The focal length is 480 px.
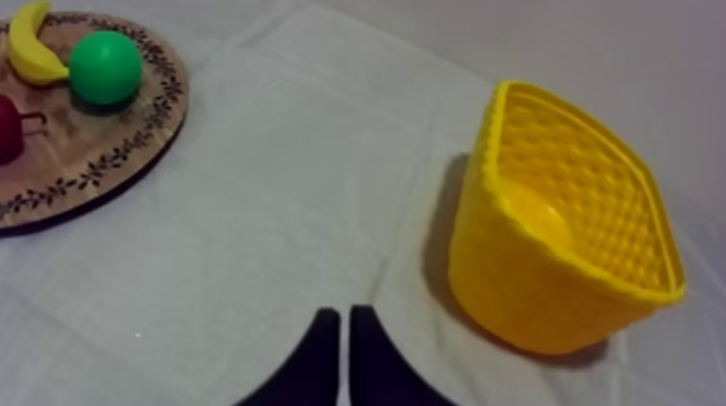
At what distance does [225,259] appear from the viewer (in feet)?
1.031

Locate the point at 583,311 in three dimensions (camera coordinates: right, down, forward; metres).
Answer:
(0.144, 0.070, 0.279)

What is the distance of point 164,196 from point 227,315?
109mm

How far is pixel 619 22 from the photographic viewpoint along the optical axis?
0.556 m

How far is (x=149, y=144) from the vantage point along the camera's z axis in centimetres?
35.0

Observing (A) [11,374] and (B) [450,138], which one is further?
(B) [450,138]

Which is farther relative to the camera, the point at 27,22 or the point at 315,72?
the point at 315,72

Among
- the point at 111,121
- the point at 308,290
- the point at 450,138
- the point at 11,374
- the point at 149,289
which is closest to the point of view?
the point at 11,374

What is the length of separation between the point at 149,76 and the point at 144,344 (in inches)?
10.64

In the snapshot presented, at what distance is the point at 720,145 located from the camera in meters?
0.591

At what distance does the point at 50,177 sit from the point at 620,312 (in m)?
0.416

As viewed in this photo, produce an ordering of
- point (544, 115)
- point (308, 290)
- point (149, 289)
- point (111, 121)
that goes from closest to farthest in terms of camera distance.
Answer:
point (149, 289) < point (308, 290) < point (111, 121) < point (544, 115)

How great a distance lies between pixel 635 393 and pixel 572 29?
47.8 centimetres

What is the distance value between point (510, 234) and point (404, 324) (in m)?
0.105

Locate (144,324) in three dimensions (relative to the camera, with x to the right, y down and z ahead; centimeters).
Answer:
(-13.4, 7.4, 26.2)

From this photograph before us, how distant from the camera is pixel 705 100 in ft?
1.858

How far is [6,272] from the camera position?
0.801 feet

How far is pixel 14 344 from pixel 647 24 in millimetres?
766

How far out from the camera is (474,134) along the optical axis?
532 millimetres

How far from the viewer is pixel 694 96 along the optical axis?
570 millimetres

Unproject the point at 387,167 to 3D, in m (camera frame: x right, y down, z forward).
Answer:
(0.023, -0.033, 0.440)

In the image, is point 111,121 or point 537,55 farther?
point 537,55

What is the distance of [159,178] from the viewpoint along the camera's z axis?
0.342 metres
